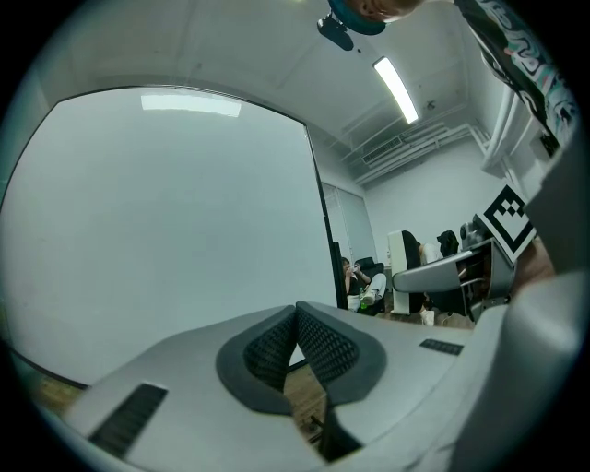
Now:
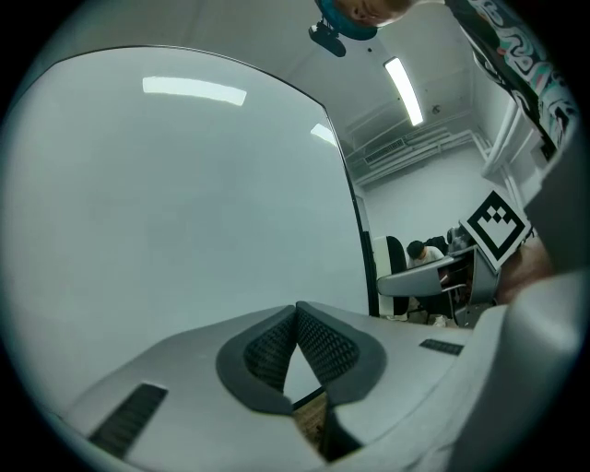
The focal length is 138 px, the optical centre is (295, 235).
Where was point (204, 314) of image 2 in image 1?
[202, 304]
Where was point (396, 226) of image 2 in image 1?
[398, 222]
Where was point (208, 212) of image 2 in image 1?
[203, 241]
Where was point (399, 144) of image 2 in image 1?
[396, 142]
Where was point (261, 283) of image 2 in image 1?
[239, 285]
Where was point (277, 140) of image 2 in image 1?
[252, 175]
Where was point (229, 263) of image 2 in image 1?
[217, 272]
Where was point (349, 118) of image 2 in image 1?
[345, 119]
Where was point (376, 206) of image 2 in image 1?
[376, 204]
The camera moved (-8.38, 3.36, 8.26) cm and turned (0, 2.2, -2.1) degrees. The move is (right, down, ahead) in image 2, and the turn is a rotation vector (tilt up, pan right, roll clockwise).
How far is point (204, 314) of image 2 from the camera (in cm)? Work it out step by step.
Match in image 1: (202, 304)
Lens distortion: too large to triangulate
Depth ≈ 12.7 cm
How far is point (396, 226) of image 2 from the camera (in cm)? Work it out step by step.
Match in image 1: (398, 222)
Lens distortion: too large to triangulate
Depth ≈ 279.5 cm
